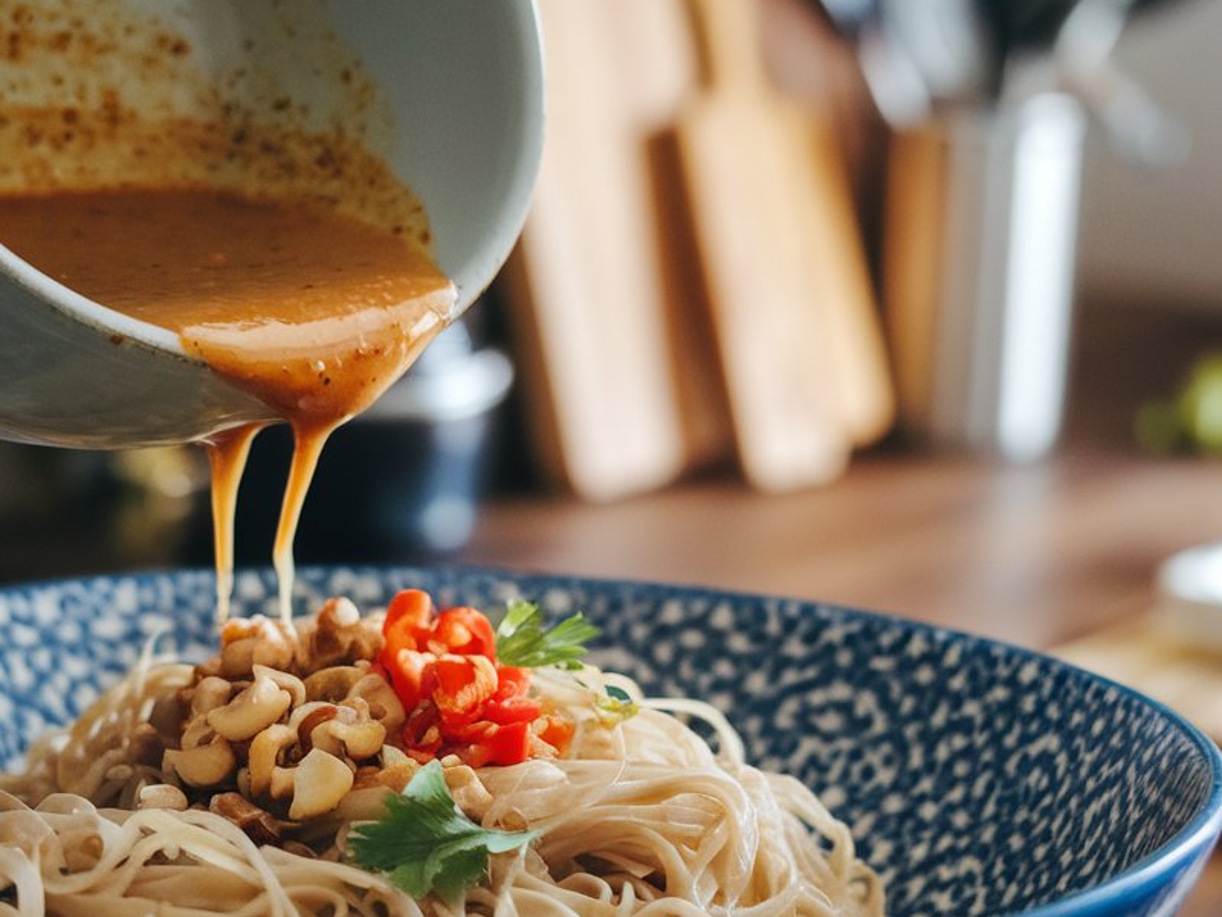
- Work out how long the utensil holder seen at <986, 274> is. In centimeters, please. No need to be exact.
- About 14 centimeters
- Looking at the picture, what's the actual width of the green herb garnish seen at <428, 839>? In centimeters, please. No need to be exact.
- About 3 centimeters
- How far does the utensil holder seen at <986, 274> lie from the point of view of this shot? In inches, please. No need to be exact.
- About 53 inches
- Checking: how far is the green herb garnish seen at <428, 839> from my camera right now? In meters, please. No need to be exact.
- About 0.60 meters
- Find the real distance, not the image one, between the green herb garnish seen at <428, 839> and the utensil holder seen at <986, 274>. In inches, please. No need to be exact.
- About 32 inches
